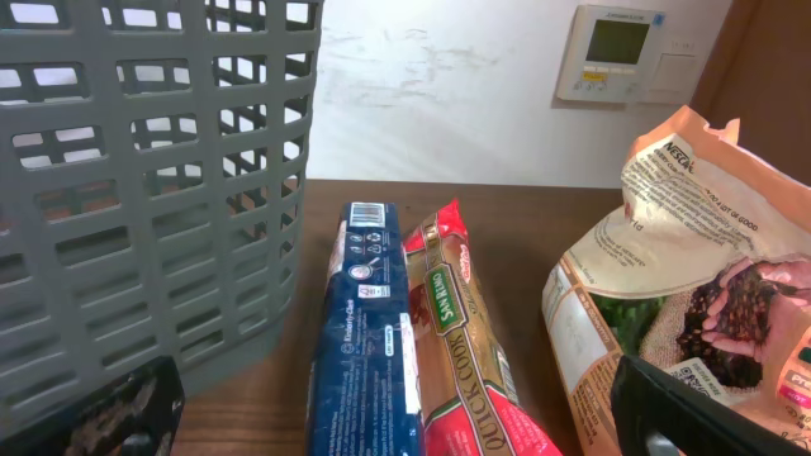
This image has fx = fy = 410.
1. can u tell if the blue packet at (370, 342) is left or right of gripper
left
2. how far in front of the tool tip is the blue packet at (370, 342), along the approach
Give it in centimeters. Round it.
approximately 12 cm
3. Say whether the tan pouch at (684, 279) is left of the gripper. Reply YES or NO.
NO
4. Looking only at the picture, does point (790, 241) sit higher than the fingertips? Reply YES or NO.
YES
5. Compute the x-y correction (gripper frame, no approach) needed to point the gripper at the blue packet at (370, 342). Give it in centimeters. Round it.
left 2 cm / down 9 cm
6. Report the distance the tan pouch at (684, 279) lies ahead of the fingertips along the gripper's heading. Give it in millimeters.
approximately 143 mm
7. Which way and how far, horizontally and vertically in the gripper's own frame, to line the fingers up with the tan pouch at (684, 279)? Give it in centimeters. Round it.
right 17 cm / down 6 cm
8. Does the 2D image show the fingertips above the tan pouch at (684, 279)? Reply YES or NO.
NO
